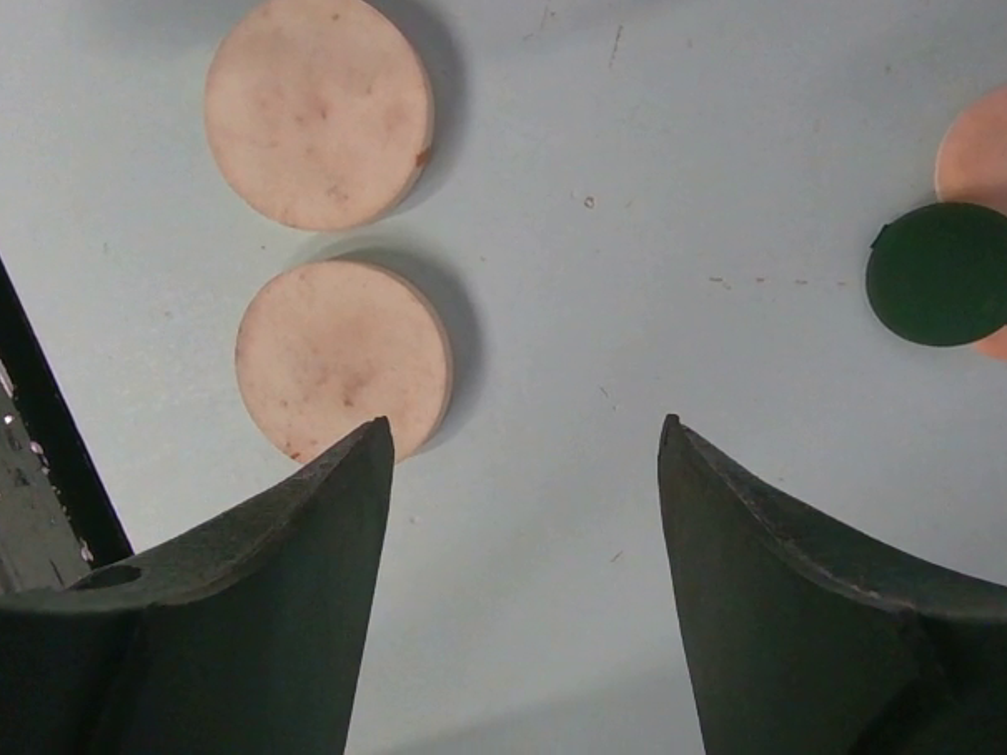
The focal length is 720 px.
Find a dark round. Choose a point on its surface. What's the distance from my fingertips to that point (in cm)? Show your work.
Where the fingertips would meet: at (523, 437), depth ≈ 14.9 cm
Dark round: at (952, 255), depth ≈ 24.6 cm
Forward = object depth - fingertip depth = 24.6 - 14.9 = 9.7 cm
Right of the fingertips ≈ 14.7 cm
Down from the fingertips ≈ -5.2 cm
Straight-line distance = sqrt(forward^2 + right^2 + down^2) = sqrt(9.7^2 + 14.7^2 + (-5.2)^2) = 18.4 cm
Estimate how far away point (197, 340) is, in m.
0.31
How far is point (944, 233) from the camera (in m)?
0.24
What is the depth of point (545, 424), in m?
0.29
